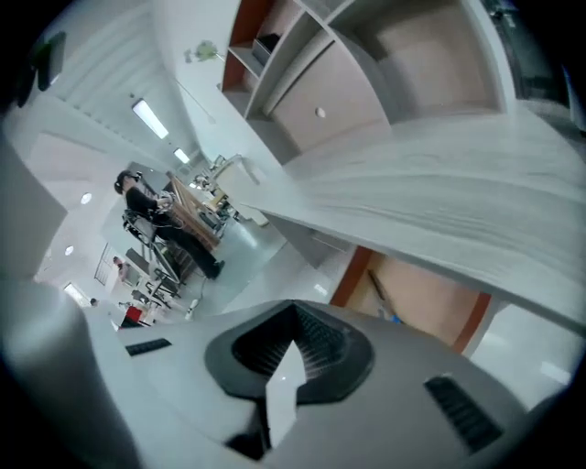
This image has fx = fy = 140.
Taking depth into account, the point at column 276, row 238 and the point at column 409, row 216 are 105.6 cm apart.
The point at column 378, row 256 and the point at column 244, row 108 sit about 84.4 cm from each other.
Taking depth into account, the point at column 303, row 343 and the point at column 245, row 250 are 138.0 cm apart.
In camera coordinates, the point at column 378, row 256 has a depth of 19.6 cm.
